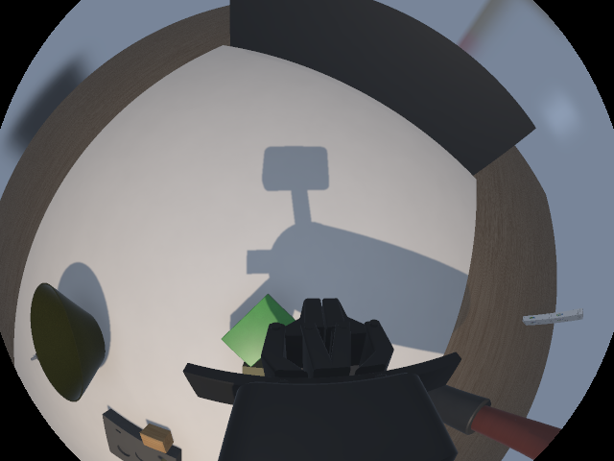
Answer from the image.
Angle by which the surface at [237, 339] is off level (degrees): 0
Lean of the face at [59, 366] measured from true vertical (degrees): 23
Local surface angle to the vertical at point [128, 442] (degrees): 89
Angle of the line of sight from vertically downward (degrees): 20
